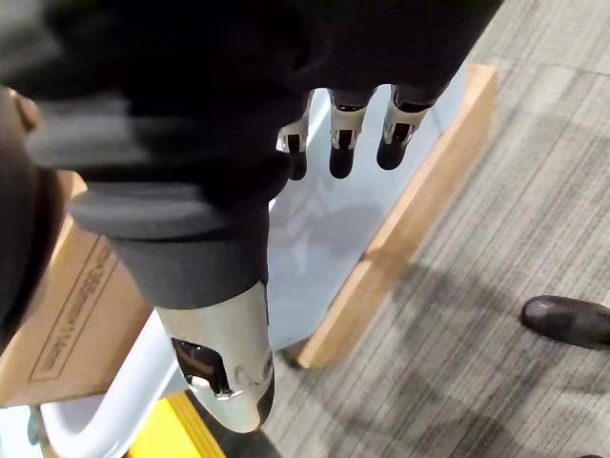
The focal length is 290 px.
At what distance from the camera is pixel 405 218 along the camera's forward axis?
0.48 meters

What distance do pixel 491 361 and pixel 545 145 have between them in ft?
1.28

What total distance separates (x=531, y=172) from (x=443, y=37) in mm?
588

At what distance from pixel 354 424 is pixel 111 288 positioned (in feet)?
1.85

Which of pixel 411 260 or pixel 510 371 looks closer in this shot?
pixel 510 371

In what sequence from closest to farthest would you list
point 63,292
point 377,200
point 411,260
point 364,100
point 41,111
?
point 41,111 < point 364,100 < point 63,292 < point 377,200 < point 411,260

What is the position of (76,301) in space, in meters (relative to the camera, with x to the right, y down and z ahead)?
(-0.134, 0.038, 0.173)

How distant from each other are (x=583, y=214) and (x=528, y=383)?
0.940ft

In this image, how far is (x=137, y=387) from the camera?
206 mm

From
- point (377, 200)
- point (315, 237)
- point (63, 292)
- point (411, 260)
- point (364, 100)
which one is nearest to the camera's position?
point (364, 100)

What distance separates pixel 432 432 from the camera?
1.655ft

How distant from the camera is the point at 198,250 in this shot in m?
0.07

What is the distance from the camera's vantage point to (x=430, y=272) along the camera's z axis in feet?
1.84

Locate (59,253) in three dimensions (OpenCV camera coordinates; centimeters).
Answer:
(-12.8, 0.8, 15.4)

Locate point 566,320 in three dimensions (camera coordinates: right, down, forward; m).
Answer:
(0.399, 0.121, 0.426)

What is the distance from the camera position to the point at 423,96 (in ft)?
0.34

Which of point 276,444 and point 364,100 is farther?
point 276,444

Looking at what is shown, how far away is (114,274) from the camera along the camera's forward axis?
181mm

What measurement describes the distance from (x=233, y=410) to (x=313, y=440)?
640 mm

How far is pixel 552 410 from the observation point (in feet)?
1.42

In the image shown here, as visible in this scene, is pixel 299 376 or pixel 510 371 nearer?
pixel 510 371

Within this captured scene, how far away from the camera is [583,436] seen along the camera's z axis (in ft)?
1.34

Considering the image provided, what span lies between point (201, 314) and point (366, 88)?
0.243 ft
